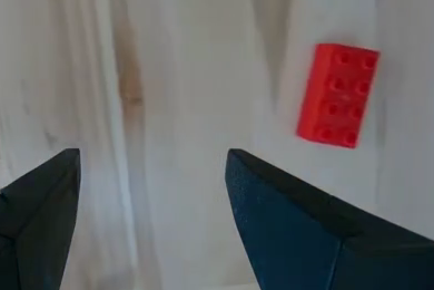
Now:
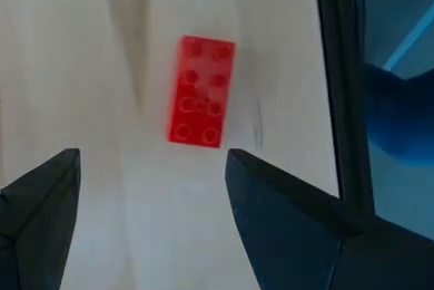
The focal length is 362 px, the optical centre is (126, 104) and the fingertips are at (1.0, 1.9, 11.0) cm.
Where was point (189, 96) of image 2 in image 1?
[333, 101]
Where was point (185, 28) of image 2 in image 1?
[325, 34]
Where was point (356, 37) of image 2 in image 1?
out of view
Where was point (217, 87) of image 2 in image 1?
[360, 93]
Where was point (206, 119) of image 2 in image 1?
[347, 122]
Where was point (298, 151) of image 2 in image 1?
[416, 150]
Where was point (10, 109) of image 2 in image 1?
[153, 107]
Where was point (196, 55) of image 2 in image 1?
[343, 63]
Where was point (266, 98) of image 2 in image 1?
[392, 100]
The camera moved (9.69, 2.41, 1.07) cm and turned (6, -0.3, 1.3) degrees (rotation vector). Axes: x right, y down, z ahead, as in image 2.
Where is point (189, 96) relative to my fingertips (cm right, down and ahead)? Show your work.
Same point in image 1: (333, 101)
Lens distortion: small
Corrected for the turn = (333, 101) rotated by (-6, 0.3, -1.3) degrees = (337, 134)
Parallax in x = 337 - 189 = 148 px
Pixels from centre = 337 - 126 = 211 px
Depth = (focal length * move right - pixels from centre * move ahead) / parallax = (362 * 9.69 - 211 * 1.07) / 148 = (3507.78 - 225.77) / 148 = 3282.01 / 148 = 22.2 cm
Right of the camera = (x - centre x) * depth / focal length = (189 - 126) * 22.2 / 362 = 3.9 cm
Down from the camera = (y - centre y) * depth / focal length = (96 - 104) * 22.2 / 362 = -0.5 cm
From the fingertips = (right, down, depth) - fingertips = (3.9, -0.5, 22.2) - (1.0, 1.9, 11.0) = (2.9, -2.4, 11.2) cm
Between the fingers? no
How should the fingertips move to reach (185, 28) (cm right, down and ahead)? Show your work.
Same point in image 1: (325, 34)
Lens distortion: small
Corrected for the turn = (325, 34) rotated by (-6, 0.3, -1.3) degrees = (323, 68)
Parallax in x = 323 - 185 = 138 px
Pixels from centre = 323 - 126 = 197 px
Depth = (focal length * move right - pixels from centre * move ahead) / parallax = (362 * 9.69 - 197 * 1.07) / 138 = (3507.78 - 210.79) / 138 = 3296.99 / 138 = 23.9 cm
Right of the camera = (x - centre x) * depth / focal length = (185 - 126) * 23.9 / 362 = 3.9 cm
Down from the camera = (y - centre y) * depth / focal length = (28 - 104) * 23.9 / 362 = -5.0 cm
From the fingertips = (right, down, depth) - fingertips = (3.9, -5.0, 23.9) - (1.0, 1.9, 11.0) = (2.9, -6.9, 12.9) cm
Between the fingers? no
